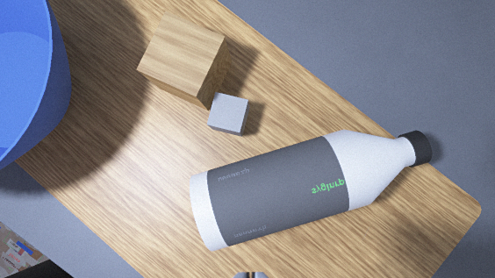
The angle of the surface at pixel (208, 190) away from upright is 60°.
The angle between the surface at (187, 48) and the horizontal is 0°.
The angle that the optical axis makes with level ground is 83°.
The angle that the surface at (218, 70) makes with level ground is 90°.
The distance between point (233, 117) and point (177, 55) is 72 mm.
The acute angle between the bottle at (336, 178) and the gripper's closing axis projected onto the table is 16°.
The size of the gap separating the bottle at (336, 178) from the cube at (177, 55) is 61 mm.
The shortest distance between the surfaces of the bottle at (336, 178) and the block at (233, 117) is 25 mm.
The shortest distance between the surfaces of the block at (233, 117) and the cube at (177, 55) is 6 mm.
